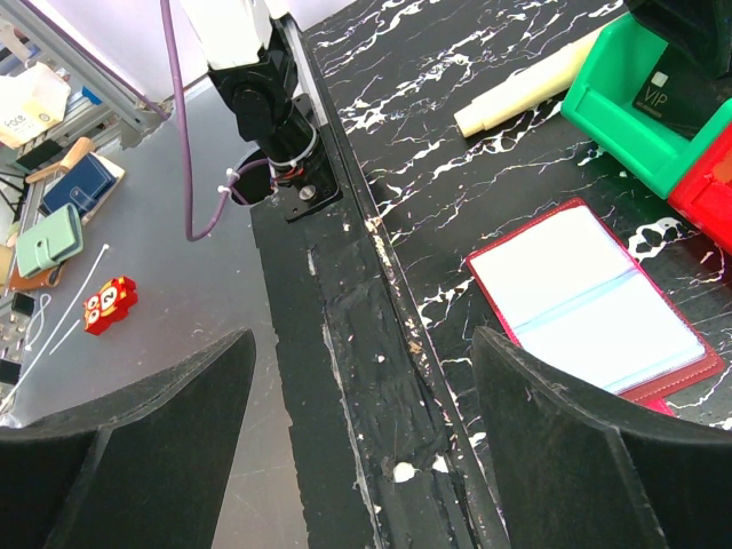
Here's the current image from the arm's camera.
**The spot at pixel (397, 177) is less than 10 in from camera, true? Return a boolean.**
false

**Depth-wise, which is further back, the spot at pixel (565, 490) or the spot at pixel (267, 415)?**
the spot at pixel (267, 415)

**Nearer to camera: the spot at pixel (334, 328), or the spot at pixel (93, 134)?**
the spot at pixel (334, 328)

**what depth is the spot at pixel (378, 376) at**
14.6 in

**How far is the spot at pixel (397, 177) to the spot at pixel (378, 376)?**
8.0 in

